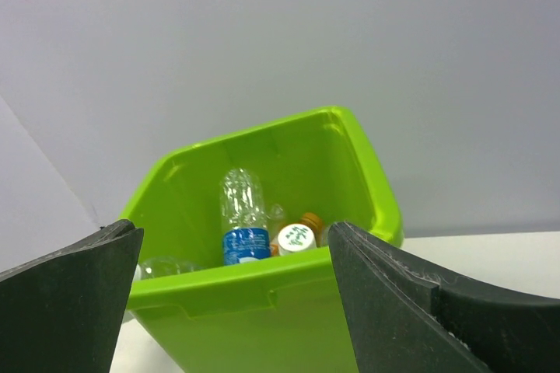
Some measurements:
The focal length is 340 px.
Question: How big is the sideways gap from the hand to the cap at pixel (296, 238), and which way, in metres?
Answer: I'd say 0.048 m to the right.

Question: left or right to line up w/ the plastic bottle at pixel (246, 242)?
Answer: For the plastic bottle at pixel (246, 242), it's right.

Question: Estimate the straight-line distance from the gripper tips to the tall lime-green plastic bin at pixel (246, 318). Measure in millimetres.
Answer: The gap is 188 mm.

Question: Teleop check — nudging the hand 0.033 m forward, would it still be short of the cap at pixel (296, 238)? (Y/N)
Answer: Y

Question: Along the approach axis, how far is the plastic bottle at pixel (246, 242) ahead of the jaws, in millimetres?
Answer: About 145 mm, forward only.

